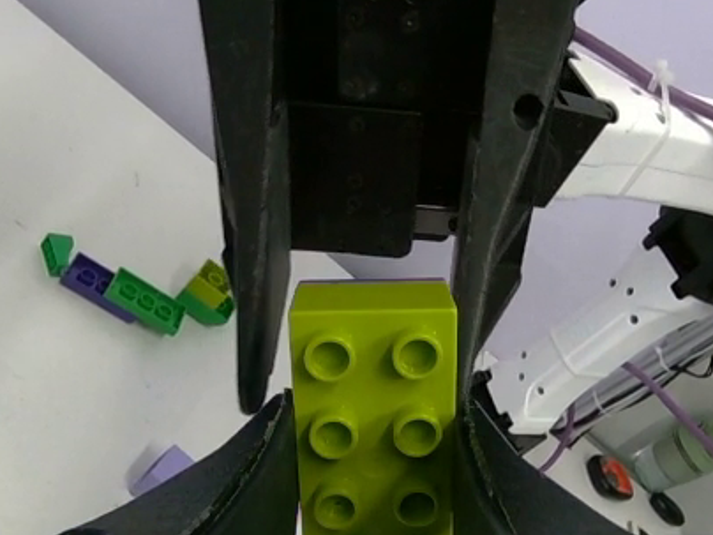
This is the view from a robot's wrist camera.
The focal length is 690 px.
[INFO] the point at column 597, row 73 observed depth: 13.6 in.
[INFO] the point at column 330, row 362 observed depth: 5.0 in.
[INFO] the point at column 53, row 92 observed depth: 27.6 in.
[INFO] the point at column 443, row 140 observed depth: 8.0 in.
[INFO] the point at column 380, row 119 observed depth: 7.9 in.
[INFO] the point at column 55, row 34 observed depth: 30.1 in.
